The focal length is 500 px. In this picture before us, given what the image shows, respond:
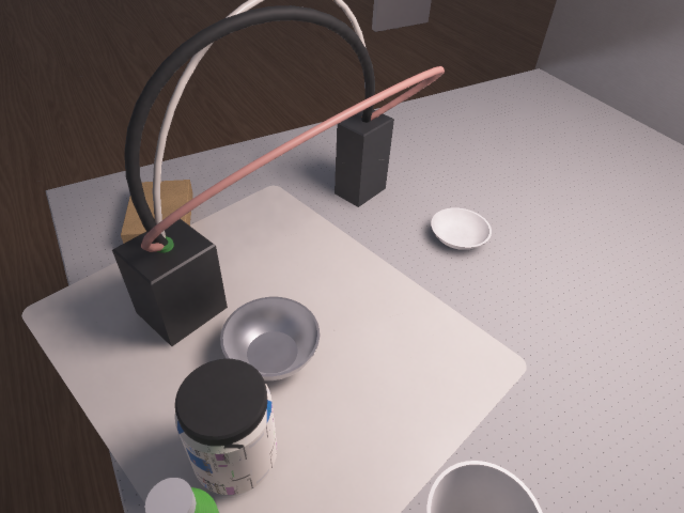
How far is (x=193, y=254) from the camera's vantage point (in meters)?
0.543

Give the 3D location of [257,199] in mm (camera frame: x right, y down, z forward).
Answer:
(-136, -92, 798)

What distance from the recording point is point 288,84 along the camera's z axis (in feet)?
8.114

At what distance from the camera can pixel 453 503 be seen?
1.454 ft

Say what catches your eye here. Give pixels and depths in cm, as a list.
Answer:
- jar (227, 425): 40.3 cm
- bowl (271, 336): 60.2 cm

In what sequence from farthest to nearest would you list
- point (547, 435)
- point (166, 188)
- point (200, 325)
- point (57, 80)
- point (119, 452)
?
point (57, 80), point (166, 188), point (200, 325), point (547, 435), point (119, 452)

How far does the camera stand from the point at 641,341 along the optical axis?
625mm

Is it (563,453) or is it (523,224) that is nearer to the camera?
(563,453)

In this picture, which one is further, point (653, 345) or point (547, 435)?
point (653, 345)

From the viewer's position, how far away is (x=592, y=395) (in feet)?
1.858

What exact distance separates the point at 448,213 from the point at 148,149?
161.2 centimetres

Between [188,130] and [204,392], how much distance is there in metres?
1.903

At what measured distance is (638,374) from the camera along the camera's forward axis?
0.589 metres

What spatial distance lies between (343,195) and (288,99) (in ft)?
5.610

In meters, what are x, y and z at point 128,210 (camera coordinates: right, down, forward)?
(-0.308, -0.067, 0.720)

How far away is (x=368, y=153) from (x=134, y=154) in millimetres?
348

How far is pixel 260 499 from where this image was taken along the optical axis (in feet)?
1.546

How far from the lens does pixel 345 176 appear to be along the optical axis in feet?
2.534
